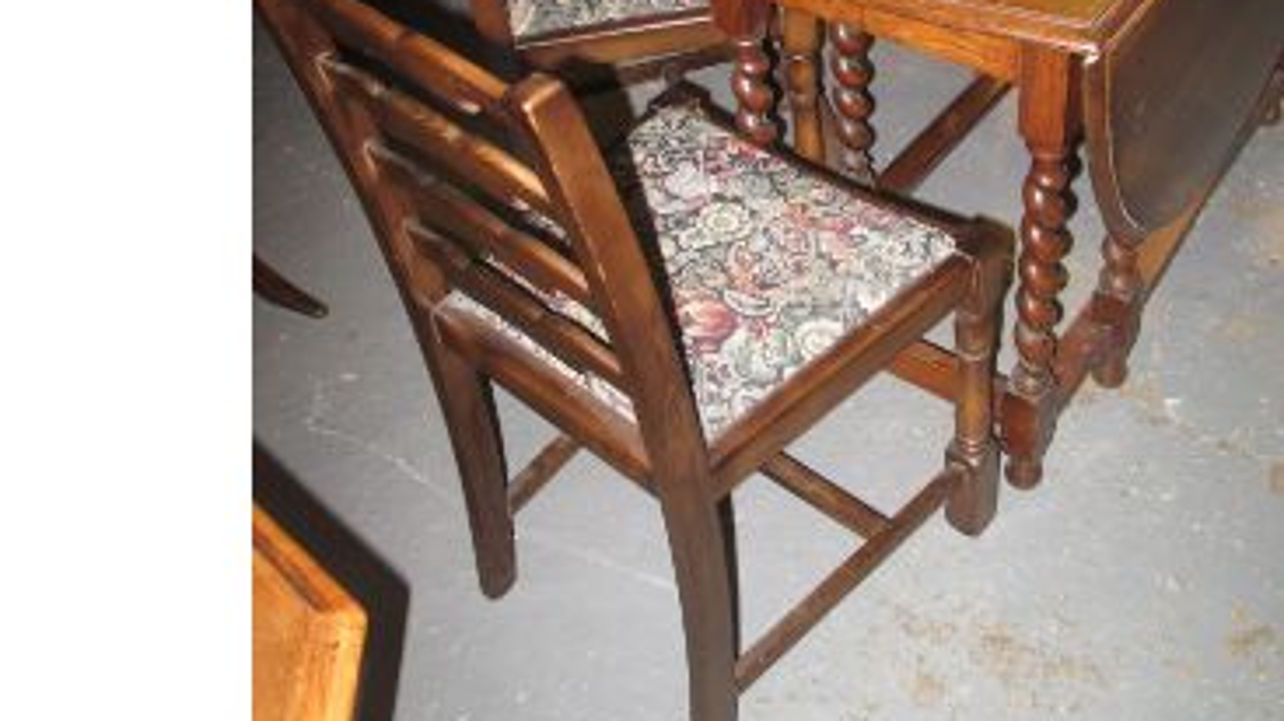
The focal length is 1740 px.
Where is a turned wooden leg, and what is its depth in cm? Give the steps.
Pixel: (1040, 257)
Opposite edges: (1026, 484), (1051, 54)
Size in pixels = sqrt((1051 - 1026)^2 + (484 - 54)^2) = 431 px
Physical size ≈ 56.1 cm
Depth = focal length * physical size / size in pixels = 1740 * 56.1 / 431 = 226.5 cm
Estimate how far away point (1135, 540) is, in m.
2.386
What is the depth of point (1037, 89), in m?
2.070
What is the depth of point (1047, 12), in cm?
190.9
